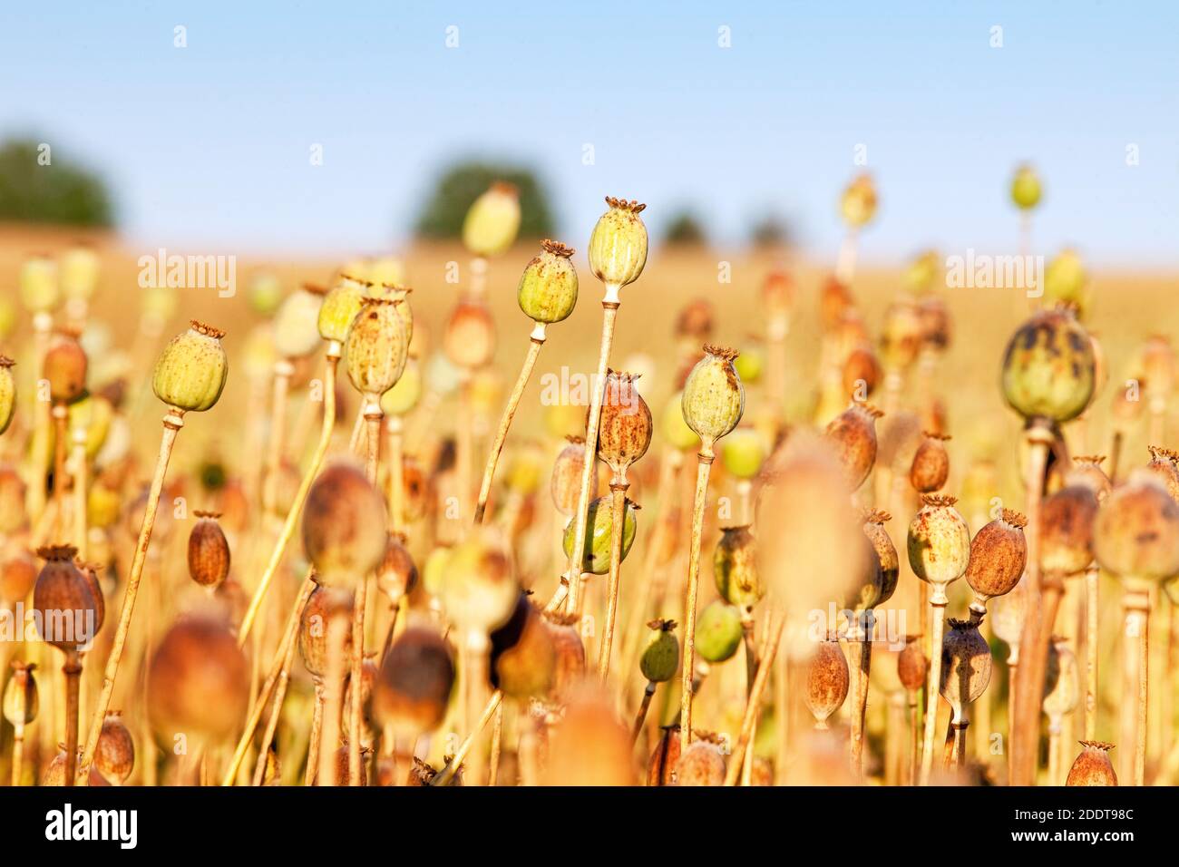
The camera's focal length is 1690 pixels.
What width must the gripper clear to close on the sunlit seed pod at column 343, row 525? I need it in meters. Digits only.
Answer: 0.029
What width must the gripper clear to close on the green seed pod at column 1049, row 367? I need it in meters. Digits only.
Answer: 0.038
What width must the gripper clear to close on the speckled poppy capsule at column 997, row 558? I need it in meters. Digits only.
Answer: 0.025
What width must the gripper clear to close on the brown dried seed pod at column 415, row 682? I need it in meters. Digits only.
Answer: 0.026
